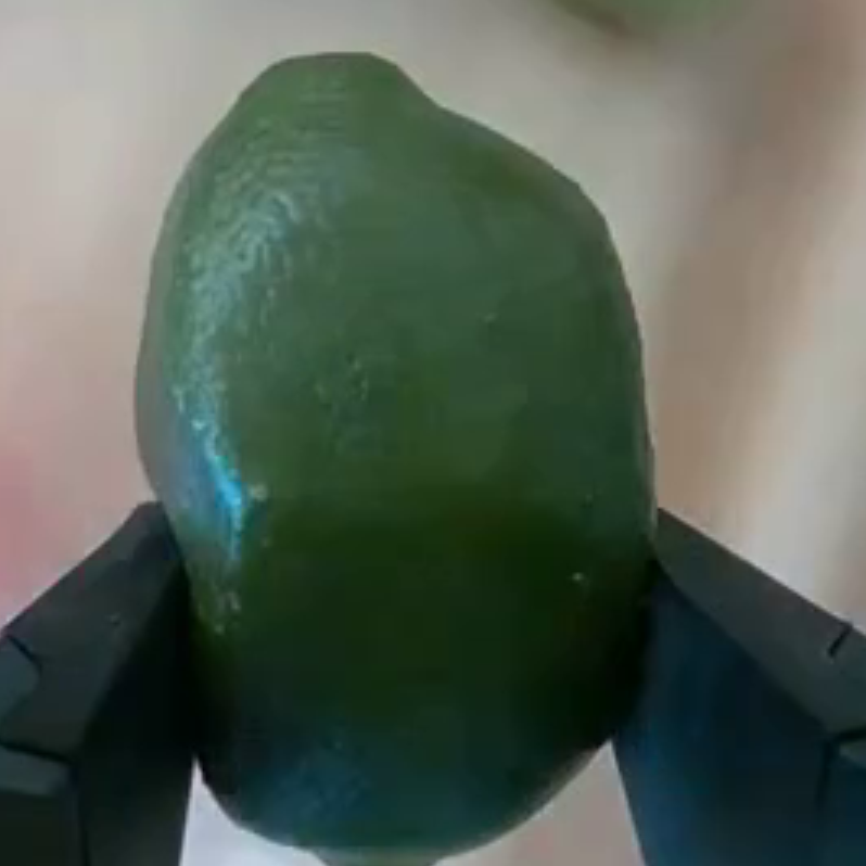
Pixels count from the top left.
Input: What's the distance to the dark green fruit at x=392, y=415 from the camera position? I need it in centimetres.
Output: 8.1 cm
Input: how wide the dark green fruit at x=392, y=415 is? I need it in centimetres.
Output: 4.1 cm
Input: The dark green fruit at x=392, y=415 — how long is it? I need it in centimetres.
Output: 7.0 cm
